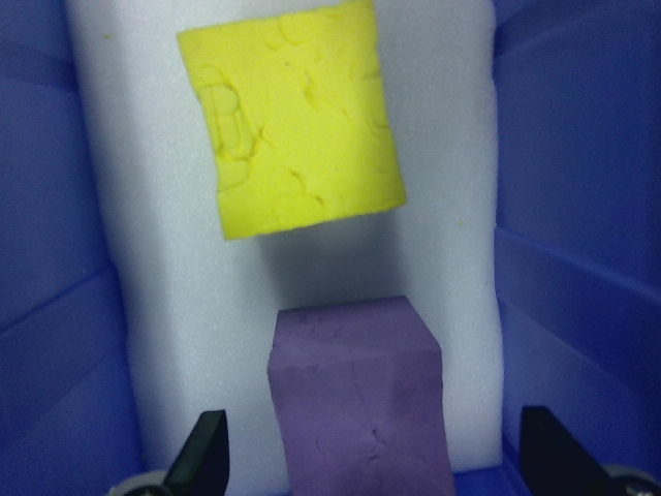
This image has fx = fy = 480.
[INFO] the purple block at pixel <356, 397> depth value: 0.161 meters.
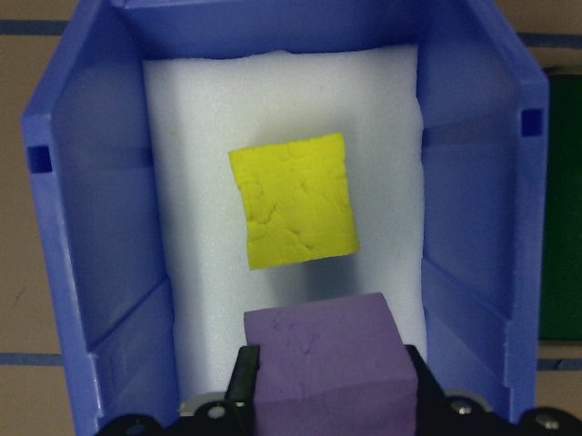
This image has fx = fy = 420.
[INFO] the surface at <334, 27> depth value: 0.243 meters.
